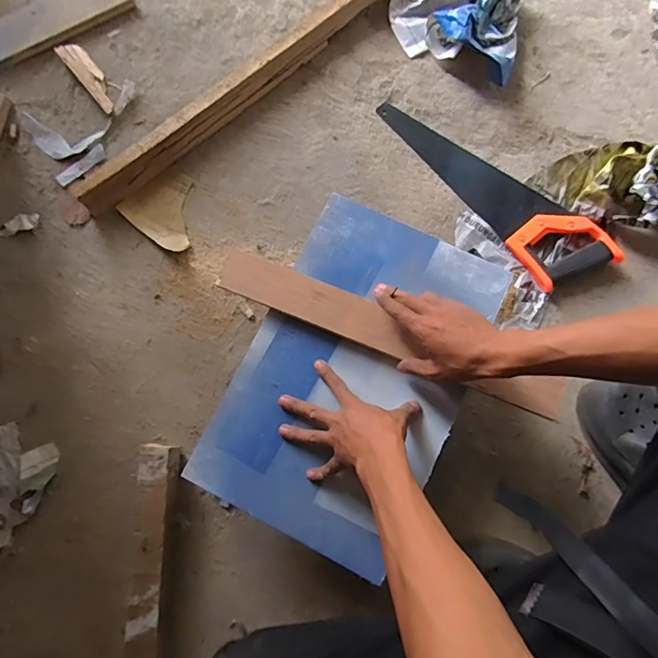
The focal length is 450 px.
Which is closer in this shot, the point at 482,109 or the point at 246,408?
the point at 246,408

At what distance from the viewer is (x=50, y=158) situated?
2.417 feet

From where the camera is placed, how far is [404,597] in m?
0.319

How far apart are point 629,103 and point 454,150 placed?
30.8 centimetres

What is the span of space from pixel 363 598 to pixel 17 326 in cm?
65.1

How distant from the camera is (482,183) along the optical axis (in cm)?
70.8

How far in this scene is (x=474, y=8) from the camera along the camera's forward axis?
28.18 inches

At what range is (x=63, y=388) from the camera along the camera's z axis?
66.9cm

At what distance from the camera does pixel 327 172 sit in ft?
2.390

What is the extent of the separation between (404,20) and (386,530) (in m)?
0.804

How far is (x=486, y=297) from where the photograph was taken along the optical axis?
58.9 cm

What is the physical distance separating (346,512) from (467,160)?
0.562 metres

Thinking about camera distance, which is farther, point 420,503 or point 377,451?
point 377,451

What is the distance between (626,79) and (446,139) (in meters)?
0.327

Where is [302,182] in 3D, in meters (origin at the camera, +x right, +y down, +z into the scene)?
(-0.042, -0.239, 0.727)

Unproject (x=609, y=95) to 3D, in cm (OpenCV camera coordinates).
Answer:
(46.7, -38.9, 74.2)

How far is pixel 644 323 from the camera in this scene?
359 mm

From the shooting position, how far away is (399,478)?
39.5cm

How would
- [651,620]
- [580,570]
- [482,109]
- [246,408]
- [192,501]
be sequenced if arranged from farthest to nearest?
[482,109], [192,501], [246,408], [580,570], [651,620]

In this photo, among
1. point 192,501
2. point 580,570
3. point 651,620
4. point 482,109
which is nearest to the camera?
point 651,620

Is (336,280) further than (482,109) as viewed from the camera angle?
No

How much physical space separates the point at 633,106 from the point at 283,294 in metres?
0.670

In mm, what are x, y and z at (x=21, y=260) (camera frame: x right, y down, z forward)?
(-485, -108, 705)
